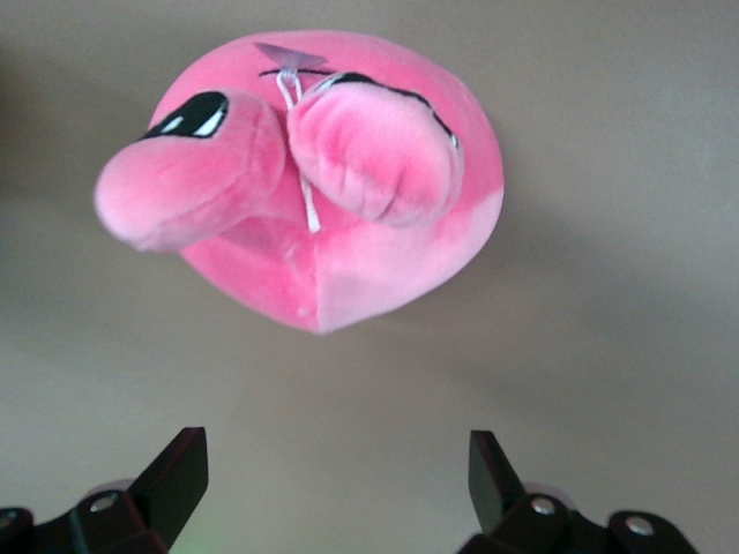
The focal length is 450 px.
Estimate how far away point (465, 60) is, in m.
0.270
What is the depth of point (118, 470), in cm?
44.7
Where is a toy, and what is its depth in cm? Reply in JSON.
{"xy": [316, 167], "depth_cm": 13.1}
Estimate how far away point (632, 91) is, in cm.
26.6
